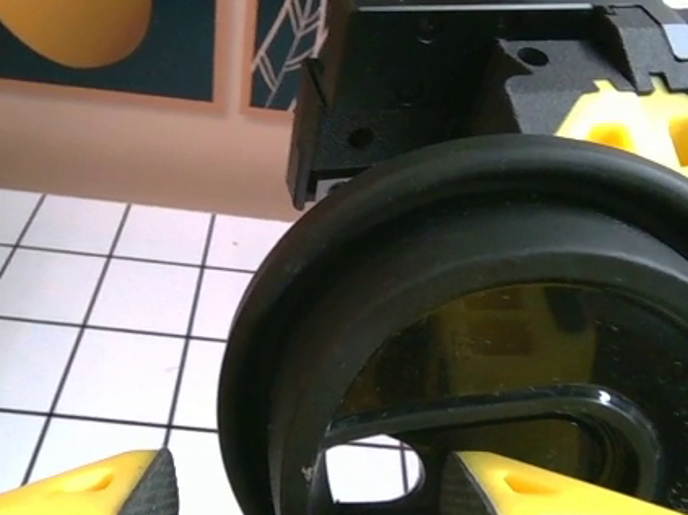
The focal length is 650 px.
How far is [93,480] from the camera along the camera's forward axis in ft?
0.261

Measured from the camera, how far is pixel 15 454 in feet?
1.622

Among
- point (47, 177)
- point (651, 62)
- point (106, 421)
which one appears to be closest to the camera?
point (651, 62)

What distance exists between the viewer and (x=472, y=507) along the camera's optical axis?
0.081 meters

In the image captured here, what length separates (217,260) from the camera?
697 millimetres

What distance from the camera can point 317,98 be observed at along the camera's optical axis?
0.453 ft

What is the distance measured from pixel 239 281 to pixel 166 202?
0.669 feet

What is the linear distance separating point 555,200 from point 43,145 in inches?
31.14

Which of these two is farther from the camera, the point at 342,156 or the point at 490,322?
the point at 342,156

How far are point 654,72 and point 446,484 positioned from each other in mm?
85

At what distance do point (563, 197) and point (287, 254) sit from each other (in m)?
0.038

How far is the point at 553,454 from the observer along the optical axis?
102 mm

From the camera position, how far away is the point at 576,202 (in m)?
0.087

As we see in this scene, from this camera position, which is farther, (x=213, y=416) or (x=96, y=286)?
(x=96, y=286)

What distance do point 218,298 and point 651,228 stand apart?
1.953ft

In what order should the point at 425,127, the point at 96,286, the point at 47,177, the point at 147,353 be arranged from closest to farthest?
the point at 425,127, the point at 147,353, the point at 96,286, the point at 47,177

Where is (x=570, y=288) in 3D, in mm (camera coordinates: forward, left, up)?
(84, -29, -4)

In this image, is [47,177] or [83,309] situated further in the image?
[47,177]

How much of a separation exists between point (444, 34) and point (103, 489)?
0.322 ft

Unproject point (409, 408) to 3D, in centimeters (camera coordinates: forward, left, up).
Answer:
(8.9, -0.9, -2.1)

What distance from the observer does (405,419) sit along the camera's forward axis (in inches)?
3.48

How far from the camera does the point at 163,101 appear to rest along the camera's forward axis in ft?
2.394

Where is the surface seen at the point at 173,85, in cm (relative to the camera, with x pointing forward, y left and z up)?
(71.7, 19.5, 19.6)
